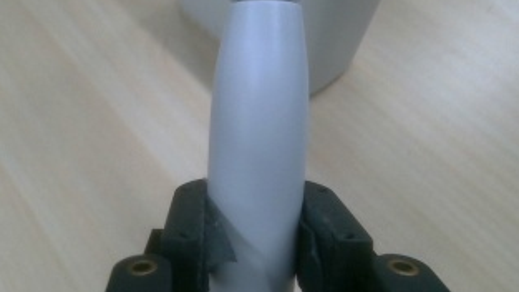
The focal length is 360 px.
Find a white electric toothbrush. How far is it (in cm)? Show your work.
Position in the image: (256, 151)
Endpoints: (207, 181), (301, 186)
Span in the image = √((301 − 207)² + (186 − 181)²) = 94 px
Real span ≈ 2.2 cm
Depth = focal length × real span ÷ span in the image = 360 × 2.2 ÷ 94 = 8.4 cm
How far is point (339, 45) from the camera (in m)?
0.226
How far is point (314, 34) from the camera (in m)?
0.204
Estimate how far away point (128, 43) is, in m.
0.272
